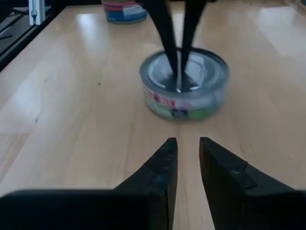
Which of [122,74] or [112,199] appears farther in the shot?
[122,74]

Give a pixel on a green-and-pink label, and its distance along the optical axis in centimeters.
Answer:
(183, 105), 18.6 centimeters

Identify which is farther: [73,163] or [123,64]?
[123,64]

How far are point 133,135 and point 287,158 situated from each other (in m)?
0.130

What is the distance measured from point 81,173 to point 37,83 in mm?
154

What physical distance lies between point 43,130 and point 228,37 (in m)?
0.284

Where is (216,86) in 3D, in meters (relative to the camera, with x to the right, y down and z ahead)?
(0.058, -0.027, 0.185)

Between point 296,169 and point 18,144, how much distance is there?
0.780 ft

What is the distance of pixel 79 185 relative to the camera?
16.0cm

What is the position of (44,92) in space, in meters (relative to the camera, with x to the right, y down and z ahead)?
(-0.125, -0.026, 0.248)

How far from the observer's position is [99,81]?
0.256m

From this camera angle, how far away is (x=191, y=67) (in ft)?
0.680

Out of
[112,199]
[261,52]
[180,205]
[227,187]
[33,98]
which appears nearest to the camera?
[112,199]

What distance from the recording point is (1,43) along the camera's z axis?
342 mm

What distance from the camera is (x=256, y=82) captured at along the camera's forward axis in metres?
0.231

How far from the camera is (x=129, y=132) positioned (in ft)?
0.634

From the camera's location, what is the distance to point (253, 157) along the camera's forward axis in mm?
163

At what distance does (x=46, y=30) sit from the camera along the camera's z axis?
38.1 centimetres
